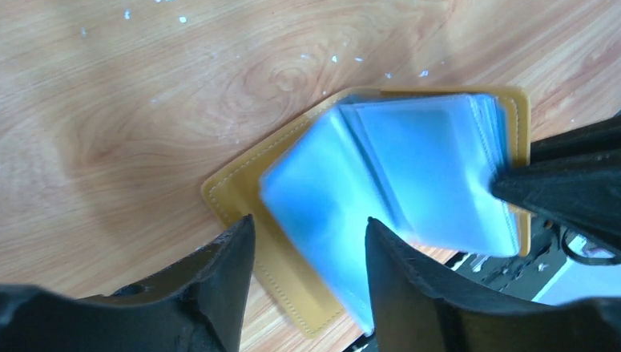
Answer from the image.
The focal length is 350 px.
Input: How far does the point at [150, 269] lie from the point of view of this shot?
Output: approximately 14 cm
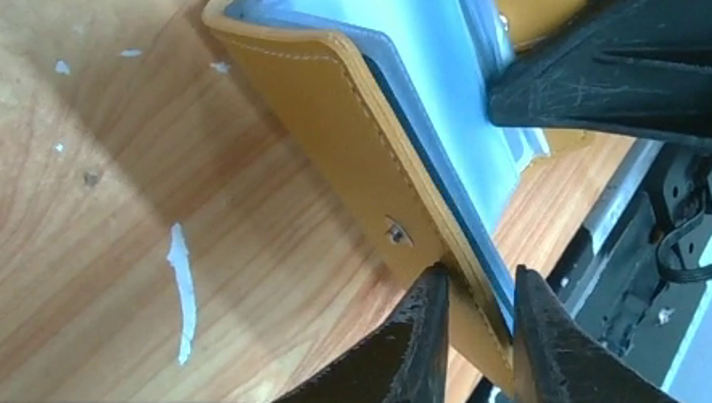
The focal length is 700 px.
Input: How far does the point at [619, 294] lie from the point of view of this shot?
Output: approximately 32 cm
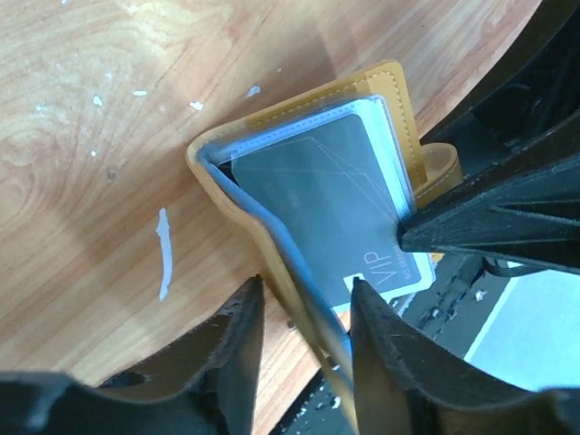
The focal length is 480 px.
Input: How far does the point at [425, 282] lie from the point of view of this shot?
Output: approximately 18 cm
